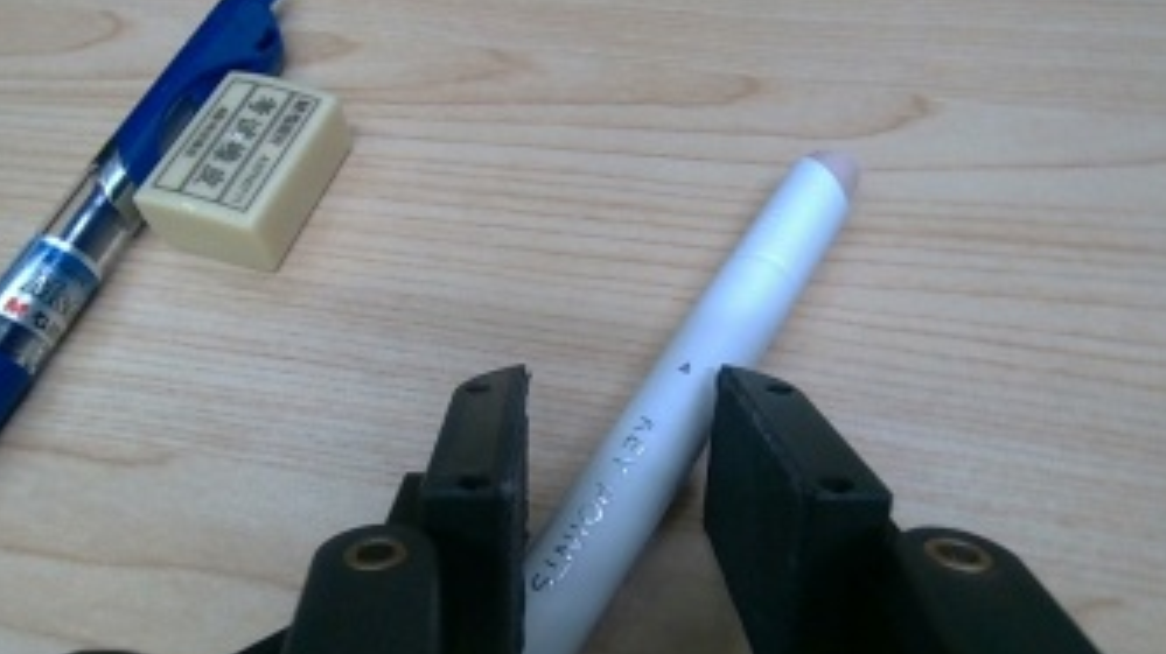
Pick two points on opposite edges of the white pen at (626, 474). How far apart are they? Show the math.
Real size ≈ 1.2 cm
Endpoints: (594, 455), (668, 501)
Apparent size = √((668 − 594)² + (501 − 455)²) = 87 px
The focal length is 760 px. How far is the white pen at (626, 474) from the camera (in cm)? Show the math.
Depth = focal length × real size / apparent size = 760 × 1.2 / 87 = 10.5 cm
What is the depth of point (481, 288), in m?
0.129
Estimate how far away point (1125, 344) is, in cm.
12.3
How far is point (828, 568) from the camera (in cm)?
7.1
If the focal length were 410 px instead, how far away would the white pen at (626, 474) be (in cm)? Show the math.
Depth = focal length × real size / apparent size = 410 × 1.2 / 87 = 5.7 cm
